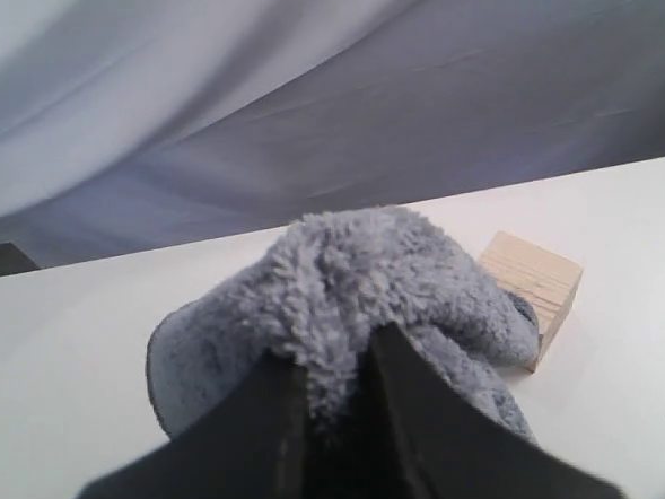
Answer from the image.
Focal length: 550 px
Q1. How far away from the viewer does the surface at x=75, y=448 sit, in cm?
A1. 58.5 centimetres or so.

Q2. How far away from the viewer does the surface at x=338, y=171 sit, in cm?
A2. 116.5 centimetres or so.

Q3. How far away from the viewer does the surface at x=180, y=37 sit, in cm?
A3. 89.3 centimetres or so.

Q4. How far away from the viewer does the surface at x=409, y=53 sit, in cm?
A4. 97.5 centimetres or so.

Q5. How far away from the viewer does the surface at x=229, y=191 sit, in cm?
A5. 119.9 centimetres or so.

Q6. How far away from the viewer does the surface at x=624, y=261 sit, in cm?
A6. 58.2 centimetres or so.

